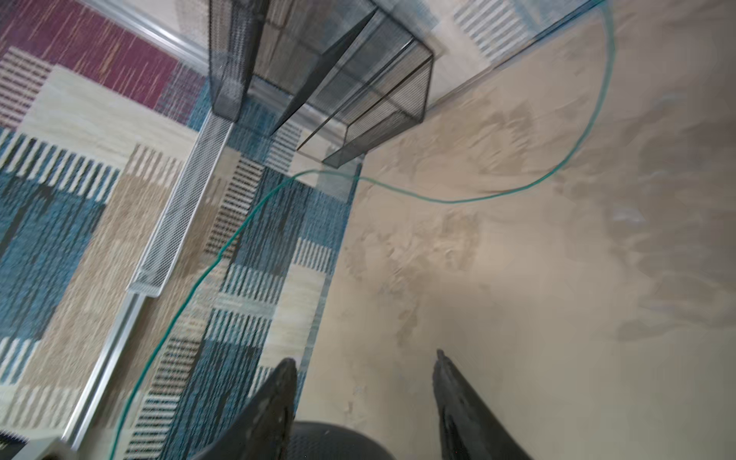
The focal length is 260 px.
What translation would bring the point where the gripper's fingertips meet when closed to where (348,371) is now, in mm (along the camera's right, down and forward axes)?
(-29, 209, 400)

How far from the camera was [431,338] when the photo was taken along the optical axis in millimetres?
355

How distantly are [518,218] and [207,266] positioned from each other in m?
0.642

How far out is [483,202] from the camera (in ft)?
1.161

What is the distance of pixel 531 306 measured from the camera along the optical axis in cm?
26.3

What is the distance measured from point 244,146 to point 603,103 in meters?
0.690

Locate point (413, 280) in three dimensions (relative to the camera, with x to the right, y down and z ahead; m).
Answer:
(0.080, 0.082, 0.423)

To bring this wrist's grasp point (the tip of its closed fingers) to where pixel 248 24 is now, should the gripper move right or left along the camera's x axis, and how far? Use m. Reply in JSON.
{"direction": "left", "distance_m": 0.134}

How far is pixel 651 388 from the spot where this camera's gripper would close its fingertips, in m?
0.230

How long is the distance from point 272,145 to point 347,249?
0.336m

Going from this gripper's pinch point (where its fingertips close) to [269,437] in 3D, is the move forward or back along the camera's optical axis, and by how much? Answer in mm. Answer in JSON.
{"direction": "back", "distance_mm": 22}

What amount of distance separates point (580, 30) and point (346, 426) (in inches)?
25.00

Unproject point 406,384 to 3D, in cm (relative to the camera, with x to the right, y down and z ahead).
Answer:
(6.0, 20.9, 36.6)

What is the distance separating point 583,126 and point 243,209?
66.5cm

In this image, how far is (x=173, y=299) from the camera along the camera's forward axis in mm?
579

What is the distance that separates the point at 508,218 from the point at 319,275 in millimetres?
549

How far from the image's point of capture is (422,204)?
0.466 m

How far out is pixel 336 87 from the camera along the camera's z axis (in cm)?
58.4

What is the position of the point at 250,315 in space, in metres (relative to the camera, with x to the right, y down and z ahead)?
(-0.288, 0.210, 0.654)

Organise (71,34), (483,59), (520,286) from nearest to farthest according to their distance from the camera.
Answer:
(520,286)
(483,59)
(71,34)

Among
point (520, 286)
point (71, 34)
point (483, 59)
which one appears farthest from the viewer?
point (71, 34)

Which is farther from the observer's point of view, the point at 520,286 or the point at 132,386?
the point at 132,386

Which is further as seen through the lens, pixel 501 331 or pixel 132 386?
pixel 132 386

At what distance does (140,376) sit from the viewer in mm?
543

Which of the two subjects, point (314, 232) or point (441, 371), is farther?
point (314, 232)

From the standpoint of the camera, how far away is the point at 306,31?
0.492 meters

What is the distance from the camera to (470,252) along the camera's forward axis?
0.346m
